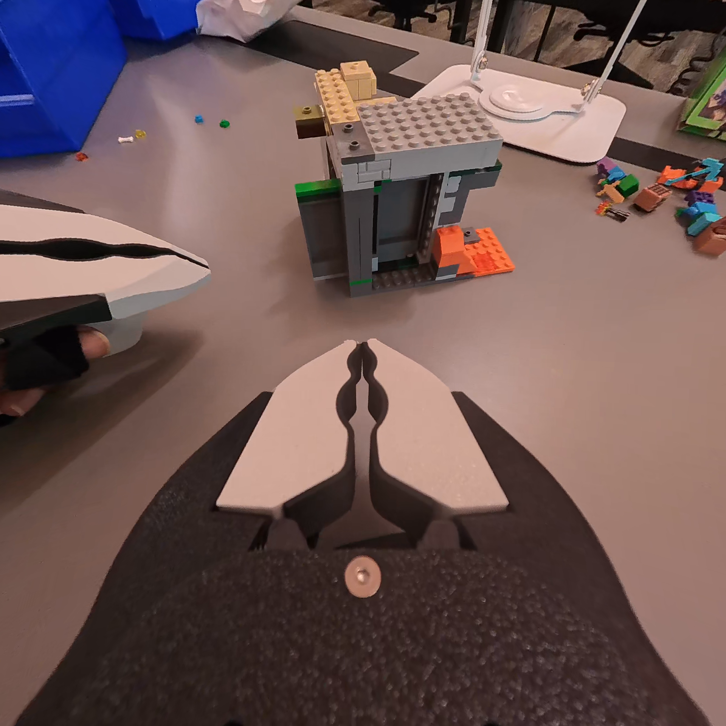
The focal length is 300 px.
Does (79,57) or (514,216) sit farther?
(79,57)

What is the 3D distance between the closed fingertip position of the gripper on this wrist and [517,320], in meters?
0.131

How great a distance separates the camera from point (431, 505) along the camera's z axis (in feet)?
0.211

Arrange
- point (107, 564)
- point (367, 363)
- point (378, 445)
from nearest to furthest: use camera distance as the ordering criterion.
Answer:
point (378, 445) → point (367, 363) → point (107, 564)

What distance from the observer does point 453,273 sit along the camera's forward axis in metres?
0.226

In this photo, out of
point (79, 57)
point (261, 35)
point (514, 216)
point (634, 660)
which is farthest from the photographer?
point (261, 35)

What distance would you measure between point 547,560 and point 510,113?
1.462 feet

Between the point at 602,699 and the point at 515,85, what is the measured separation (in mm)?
523

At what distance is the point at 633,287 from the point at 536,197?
0.119 meters

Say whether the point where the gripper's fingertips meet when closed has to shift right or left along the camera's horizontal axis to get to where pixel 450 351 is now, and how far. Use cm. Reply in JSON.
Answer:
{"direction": "right", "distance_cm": 5.8}

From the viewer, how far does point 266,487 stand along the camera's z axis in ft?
0.221

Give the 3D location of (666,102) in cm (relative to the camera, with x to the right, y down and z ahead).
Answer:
(37.1, -31.8, 37.2)

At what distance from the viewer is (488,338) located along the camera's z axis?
207 mm

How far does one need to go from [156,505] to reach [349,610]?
4.5cm

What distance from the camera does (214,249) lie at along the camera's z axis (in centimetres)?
25.1

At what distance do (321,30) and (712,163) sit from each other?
0.574 metres

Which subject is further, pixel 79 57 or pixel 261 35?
pixel 261 35

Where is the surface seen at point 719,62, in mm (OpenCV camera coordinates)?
(367, -309, 313)

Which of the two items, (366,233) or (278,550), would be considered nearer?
(278,550)

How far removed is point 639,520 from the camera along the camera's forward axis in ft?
0.503

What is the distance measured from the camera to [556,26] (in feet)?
8.242

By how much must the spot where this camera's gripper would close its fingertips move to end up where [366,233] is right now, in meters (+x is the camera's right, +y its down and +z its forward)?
(0.002, -0.068, 0.036)

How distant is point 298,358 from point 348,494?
0.137 metres

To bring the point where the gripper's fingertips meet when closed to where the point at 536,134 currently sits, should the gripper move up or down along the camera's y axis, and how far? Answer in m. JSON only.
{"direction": "up", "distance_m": 0.237}

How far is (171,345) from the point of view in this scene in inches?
8.11

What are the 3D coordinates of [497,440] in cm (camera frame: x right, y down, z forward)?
(3.5, 2.0, 7.9)

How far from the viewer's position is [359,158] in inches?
5.61
